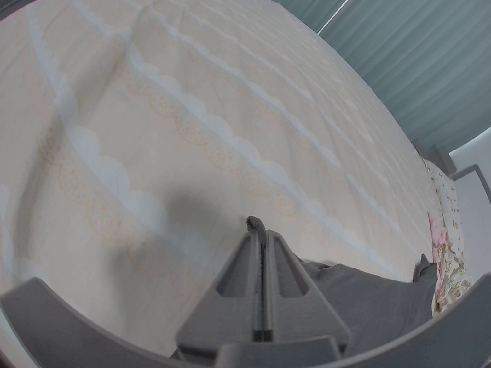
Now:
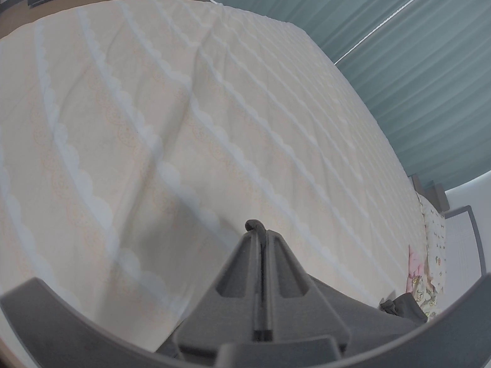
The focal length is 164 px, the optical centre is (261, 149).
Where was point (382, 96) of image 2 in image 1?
[372, 63]
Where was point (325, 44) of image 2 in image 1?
[304, 17]
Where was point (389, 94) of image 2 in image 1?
[379, 59]
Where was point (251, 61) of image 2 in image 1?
[216, 19]
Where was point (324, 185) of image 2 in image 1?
[331, 146]
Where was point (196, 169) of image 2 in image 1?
[126, 132]
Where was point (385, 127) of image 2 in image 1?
[379, 95]
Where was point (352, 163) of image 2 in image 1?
[358, 123]
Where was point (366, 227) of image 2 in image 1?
[388, 196]
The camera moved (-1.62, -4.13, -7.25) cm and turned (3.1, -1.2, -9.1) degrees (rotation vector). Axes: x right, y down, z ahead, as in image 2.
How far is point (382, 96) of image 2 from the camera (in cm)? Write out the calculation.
In image 1: (372, 63)
Lens distortion: too large to triangulate
Depth by eye ≈ 113.0 cm
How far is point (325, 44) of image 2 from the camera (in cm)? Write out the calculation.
In image 1: (304, 17)
Lens distortion: too large to triangulate
Depth by eye ≈ 116.2 cm
